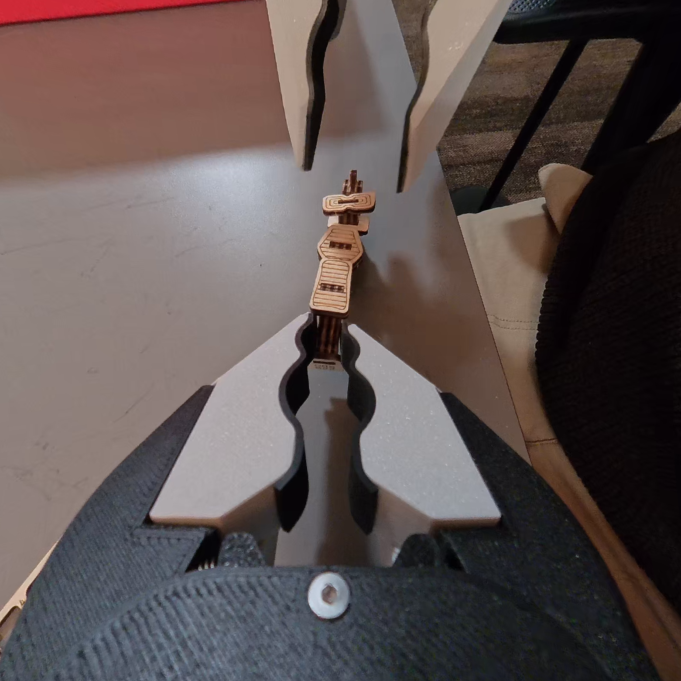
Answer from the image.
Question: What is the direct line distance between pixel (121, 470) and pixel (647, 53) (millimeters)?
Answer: roughly 440 mm

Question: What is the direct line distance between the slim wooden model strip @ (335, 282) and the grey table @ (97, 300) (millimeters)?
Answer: roughly 133 mm

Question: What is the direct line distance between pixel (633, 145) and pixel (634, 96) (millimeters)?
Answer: roughly 49 mm

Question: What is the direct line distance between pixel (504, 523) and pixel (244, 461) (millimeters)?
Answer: roughly 52 mm

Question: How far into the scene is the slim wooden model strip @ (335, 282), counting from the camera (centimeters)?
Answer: That's 14.1 cm.

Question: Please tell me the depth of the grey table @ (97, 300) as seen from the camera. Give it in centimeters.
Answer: That's 18.4 cm.

